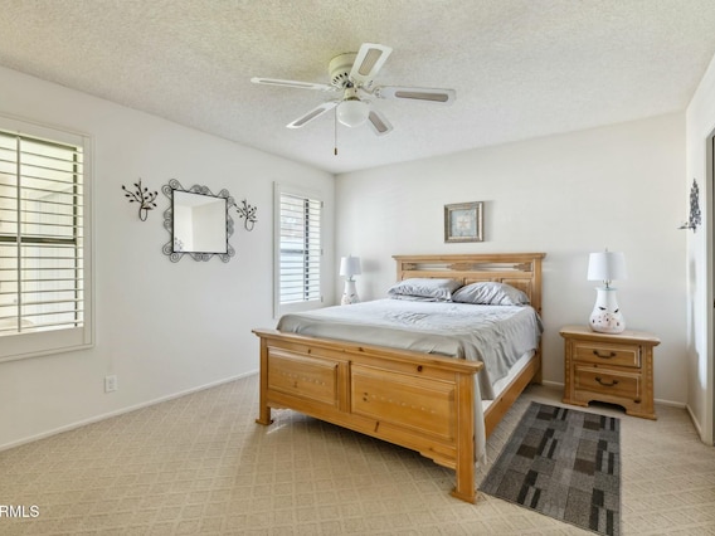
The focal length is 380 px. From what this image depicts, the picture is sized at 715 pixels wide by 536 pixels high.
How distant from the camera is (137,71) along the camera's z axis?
104 inches

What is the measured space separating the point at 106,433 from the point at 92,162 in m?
2.13

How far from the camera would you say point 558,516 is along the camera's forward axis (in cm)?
193

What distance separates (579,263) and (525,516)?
274cm

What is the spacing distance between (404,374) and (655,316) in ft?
9.08

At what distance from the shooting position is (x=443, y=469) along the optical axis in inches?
93.0

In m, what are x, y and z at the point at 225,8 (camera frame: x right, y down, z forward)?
(-0.70, -1.38, 2.00)

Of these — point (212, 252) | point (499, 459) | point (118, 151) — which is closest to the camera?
point (499, 459)

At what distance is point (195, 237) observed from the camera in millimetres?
3828

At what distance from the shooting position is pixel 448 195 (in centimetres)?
468

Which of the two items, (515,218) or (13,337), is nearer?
(13,337)

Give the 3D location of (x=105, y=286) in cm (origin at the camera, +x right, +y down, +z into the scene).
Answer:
(-210, 15, 310)

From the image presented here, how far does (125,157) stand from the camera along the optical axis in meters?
3.24

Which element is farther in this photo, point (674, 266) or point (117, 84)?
point (674, 266)

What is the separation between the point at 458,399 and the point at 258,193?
11.0 feet

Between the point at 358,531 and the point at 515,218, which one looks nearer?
the point at 358,531

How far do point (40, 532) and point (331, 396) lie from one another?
1.64 metres

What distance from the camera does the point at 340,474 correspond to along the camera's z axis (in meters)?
2.30

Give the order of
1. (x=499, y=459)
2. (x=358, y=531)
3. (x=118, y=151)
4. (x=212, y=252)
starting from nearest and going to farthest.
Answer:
(x=358, y=531)
(x=499, y=459)
(x=118, y=151)
(x=212, y=252)

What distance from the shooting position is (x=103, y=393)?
3099mm

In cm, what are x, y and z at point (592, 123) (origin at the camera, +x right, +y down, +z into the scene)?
(228, -140, 371)

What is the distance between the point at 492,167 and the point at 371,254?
1919 mm

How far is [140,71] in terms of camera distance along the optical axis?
264cm
